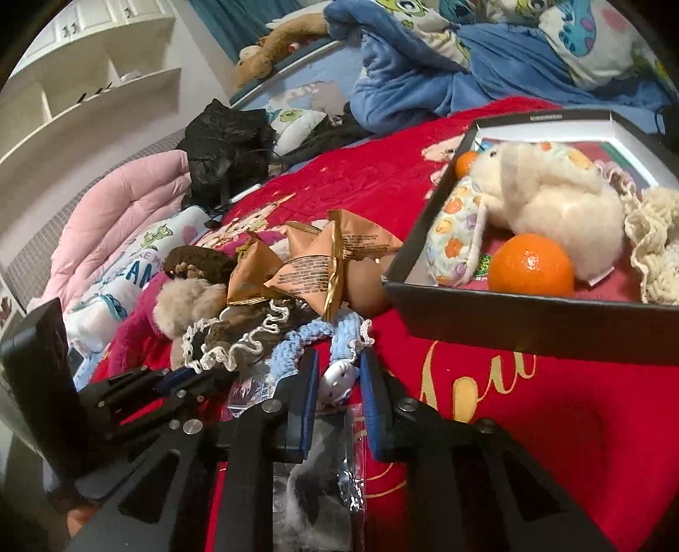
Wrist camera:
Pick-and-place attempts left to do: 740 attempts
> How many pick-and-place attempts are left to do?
There are 740 attempts left to do.
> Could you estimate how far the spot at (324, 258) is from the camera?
~14 centimetres.
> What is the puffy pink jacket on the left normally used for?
It is worn to keep a person warm.
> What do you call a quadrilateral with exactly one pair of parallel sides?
A trapezoid (or trapezium)
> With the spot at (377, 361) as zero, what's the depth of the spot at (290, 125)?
~92 centimetres.
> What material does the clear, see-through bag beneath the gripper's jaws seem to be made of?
Plastic
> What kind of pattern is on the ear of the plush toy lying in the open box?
Floral
